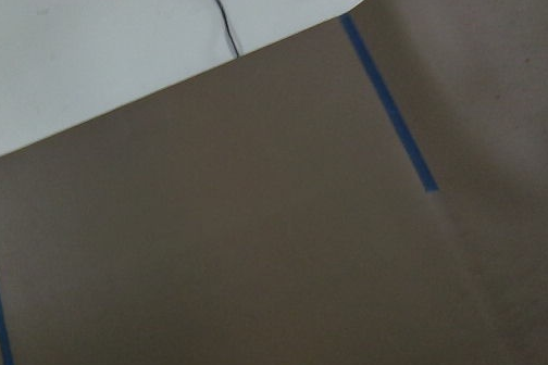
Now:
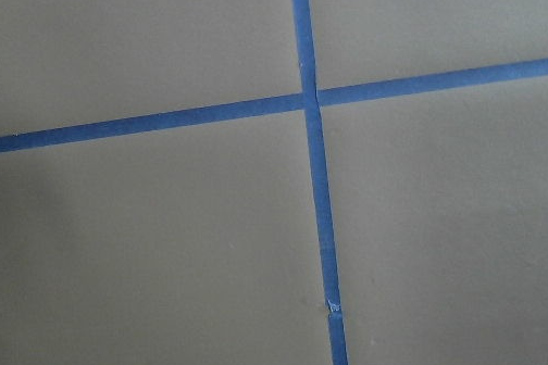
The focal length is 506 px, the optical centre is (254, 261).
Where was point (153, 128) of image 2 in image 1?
out of view
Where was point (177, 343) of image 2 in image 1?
out of view
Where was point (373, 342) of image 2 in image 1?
out of view
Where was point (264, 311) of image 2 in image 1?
out of view
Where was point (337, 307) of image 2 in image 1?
out of view
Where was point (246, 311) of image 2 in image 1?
out of view
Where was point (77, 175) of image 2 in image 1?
out of view
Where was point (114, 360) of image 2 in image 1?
out of view
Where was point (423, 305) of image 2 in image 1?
out of view
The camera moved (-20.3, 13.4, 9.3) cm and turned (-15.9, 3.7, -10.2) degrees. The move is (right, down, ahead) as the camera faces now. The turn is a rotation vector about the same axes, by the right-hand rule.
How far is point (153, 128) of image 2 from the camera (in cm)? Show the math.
Same point in image 1: out of view, so can't triangulate
Estimated depth ~ 31.3 cm
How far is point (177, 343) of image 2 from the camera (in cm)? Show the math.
Same point in image 1: out of view, so can't triangulate
Estimated depth ~ 33.3 cm
